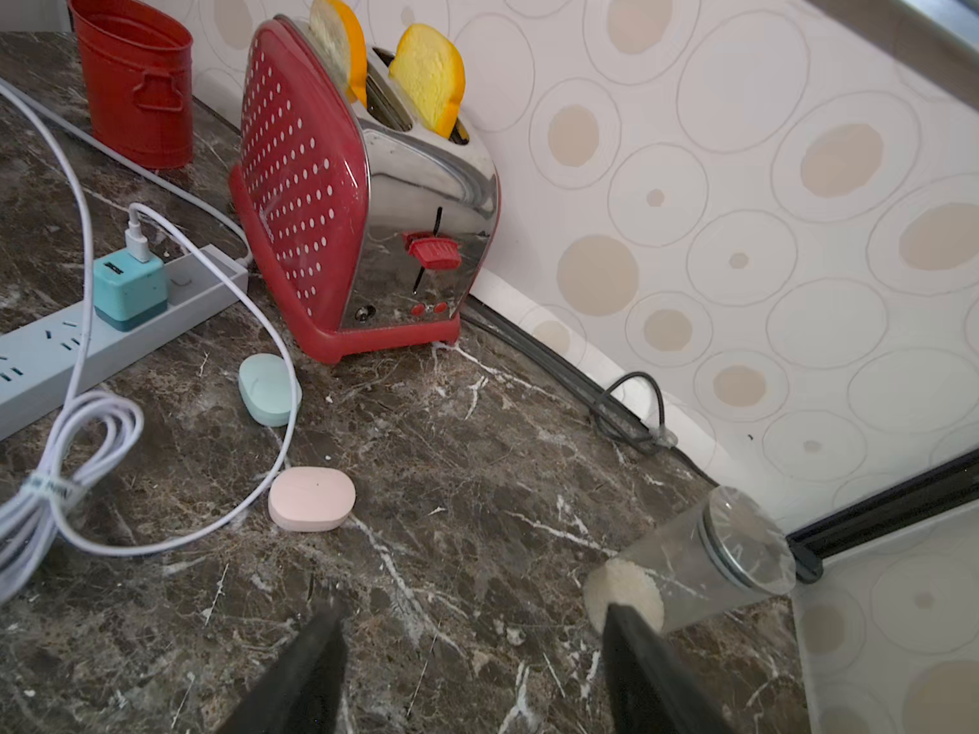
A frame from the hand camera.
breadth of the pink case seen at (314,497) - 6.0 centimeters
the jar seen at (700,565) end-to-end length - 16.0 centimeters
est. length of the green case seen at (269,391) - 5.9 centimeters
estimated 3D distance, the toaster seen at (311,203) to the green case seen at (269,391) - 14.3 centimeters
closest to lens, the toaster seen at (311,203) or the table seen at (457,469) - the toaster
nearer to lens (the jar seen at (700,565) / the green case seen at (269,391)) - the jar
